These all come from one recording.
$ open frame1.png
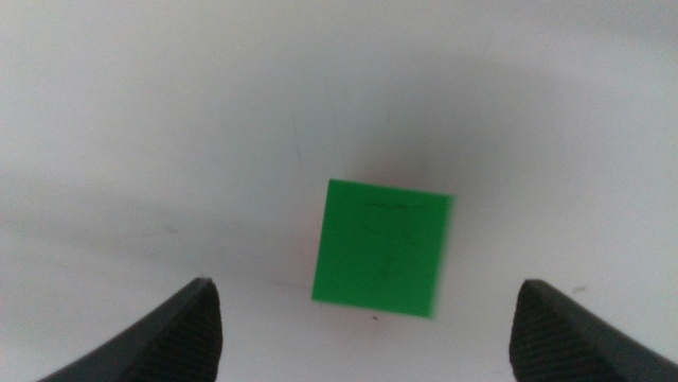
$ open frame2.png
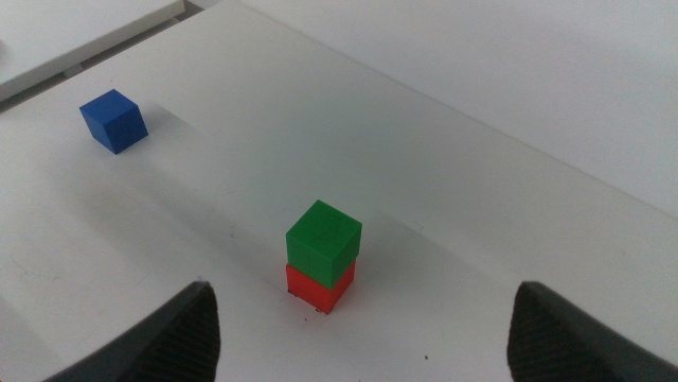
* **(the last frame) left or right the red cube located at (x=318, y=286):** Left.
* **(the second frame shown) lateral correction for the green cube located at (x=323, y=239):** Left.
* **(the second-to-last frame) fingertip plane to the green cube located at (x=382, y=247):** 7.3 centimetres.
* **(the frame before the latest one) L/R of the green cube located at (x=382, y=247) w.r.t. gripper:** Right.
